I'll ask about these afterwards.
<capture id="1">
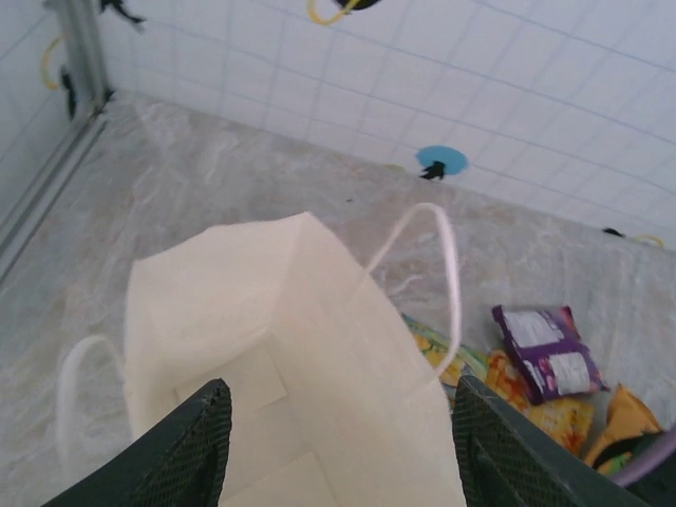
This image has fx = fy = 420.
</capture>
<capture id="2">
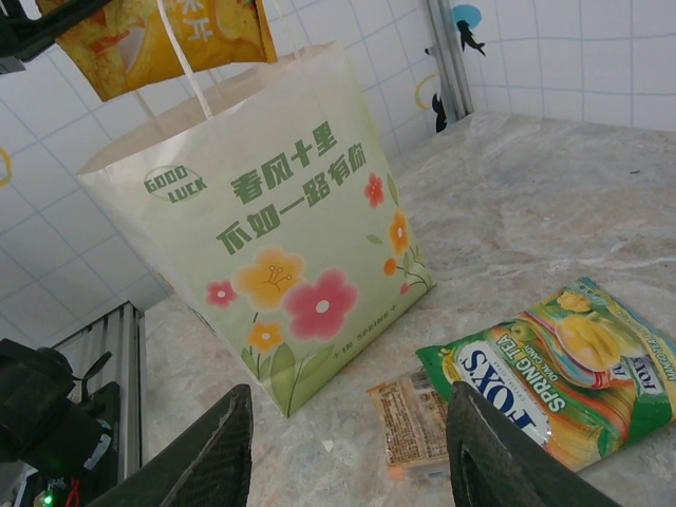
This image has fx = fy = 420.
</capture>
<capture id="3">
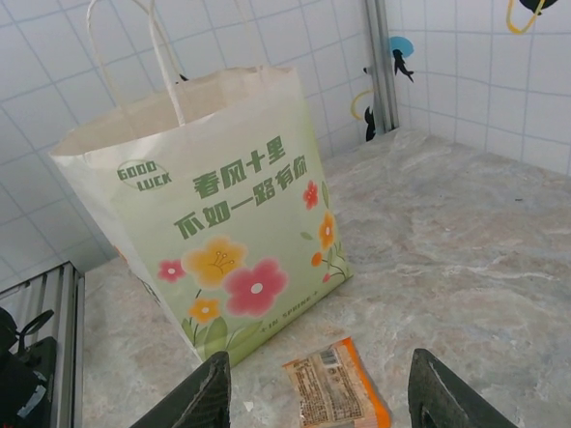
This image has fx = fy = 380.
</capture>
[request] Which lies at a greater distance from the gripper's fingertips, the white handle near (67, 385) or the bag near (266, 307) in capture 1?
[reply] The white handle
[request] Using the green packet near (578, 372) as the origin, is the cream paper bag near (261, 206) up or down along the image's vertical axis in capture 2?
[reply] Up
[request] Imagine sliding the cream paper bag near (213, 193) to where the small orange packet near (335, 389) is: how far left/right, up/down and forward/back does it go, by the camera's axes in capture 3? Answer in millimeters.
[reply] 101 mm to the right, 173 mm down, 34 mm forward
